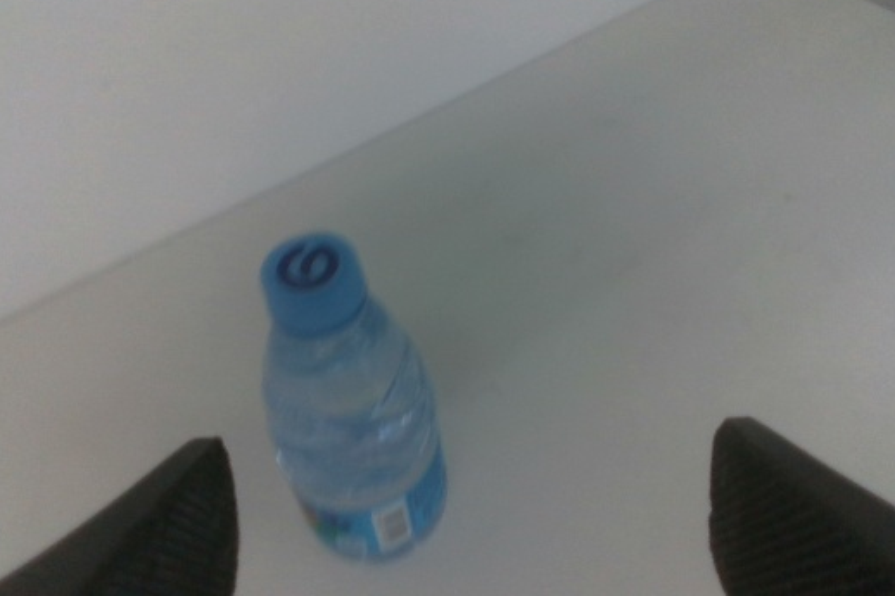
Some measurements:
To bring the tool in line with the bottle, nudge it left.
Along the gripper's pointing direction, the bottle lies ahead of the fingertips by 14 centimeters.
